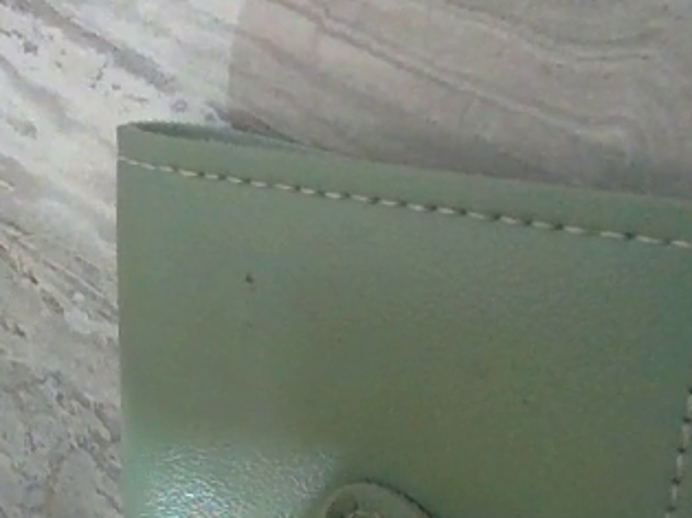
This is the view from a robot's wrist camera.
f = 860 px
camera range to the surface at (477, 295) = 8.1cm
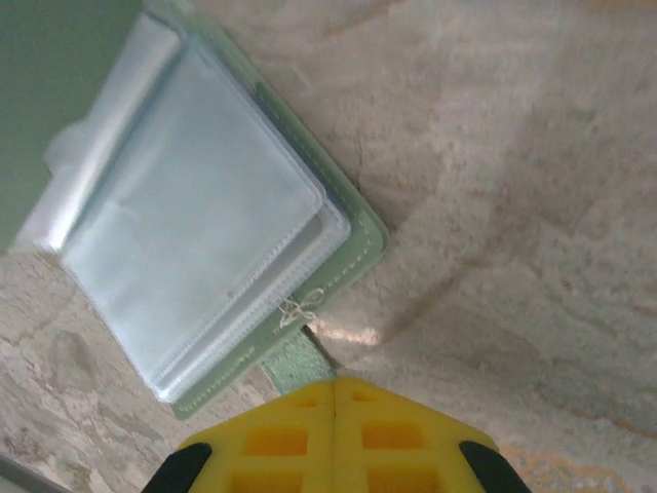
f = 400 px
camera range to the surface at (572, 263) = 8.8cm
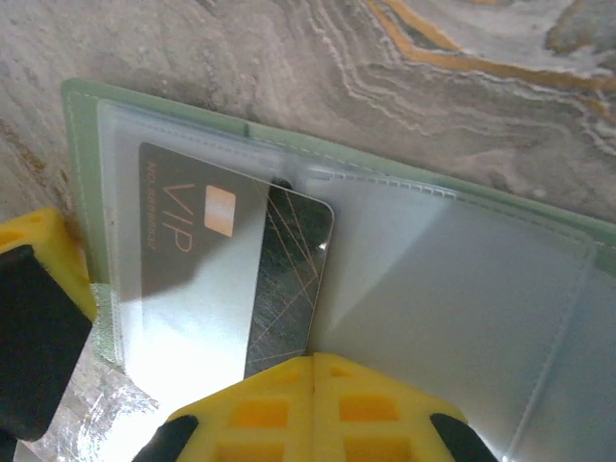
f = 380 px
camera range to the surface at (269, 322) = 10.4cm
